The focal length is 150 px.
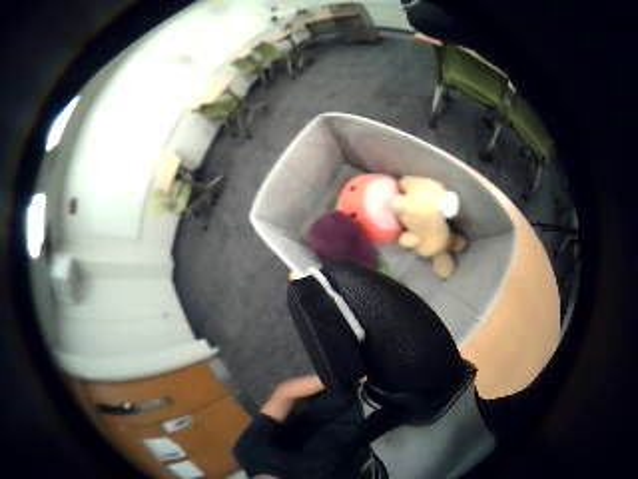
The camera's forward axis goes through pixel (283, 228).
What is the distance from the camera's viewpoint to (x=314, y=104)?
1238mm

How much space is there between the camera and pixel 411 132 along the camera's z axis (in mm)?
811

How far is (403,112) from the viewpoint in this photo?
844 millimetres
